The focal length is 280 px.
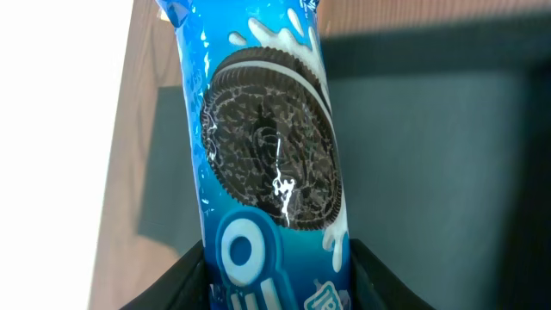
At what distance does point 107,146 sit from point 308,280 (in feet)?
1.541

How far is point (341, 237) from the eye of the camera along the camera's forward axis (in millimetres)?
80

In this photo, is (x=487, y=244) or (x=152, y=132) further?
(x=152, y=132)

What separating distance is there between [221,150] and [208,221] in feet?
0.068

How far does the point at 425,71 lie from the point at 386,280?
0.198 metres

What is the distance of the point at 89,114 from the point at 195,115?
44.4 centimetres

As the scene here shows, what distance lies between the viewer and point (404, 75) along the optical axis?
0.223 meters

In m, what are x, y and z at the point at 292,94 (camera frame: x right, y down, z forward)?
(0.004, -0.017, 0.078)

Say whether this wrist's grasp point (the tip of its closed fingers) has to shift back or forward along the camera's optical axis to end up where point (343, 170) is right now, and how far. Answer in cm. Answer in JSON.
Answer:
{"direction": "forward", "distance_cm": 14.3}

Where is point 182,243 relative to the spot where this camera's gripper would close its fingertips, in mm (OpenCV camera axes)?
(-110, 69, 231)

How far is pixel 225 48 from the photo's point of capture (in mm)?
78

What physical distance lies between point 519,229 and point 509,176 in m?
0.033

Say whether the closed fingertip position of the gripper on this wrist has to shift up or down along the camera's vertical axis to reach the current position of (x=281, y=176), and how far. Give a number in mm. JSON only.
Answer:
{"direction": "up", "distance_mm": 28}

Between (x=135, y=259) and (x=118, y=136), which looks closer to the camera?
(x=135, y=259)

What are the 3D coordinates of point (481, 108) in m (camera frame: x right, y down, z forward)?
(0.143, -0.033, 0.193)

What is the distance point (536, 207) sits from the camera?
0.563 feet

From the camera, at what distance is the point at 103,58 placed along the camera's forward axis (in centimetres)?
44.1

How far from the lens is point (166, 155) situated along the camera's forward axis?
0.363 meters

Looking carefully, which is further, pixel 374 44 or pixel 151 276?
pixel 151 276

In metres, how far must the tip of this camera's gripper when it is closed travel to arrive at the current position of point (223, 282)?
0.024

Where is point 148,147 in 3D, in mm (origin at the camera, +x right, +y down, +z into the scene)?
(-179, -11, 386)

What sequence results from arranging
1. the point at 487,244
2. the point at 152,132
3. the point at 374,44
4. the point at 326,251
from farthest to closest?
1. the point at 152,132
2. the point at 374,44
3. the point at 487,244
4. the point at 326,251

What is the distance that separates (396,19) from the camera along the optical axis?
23.2 cm

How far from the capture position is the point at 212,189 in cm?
7.8

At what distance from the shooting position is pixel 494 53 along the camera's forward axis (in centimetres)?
19.3

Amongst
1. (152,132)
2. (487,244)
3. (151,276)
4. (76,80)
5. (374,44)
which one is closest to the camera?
(487,244)

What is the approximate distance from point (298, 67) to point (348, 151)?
0.555ft
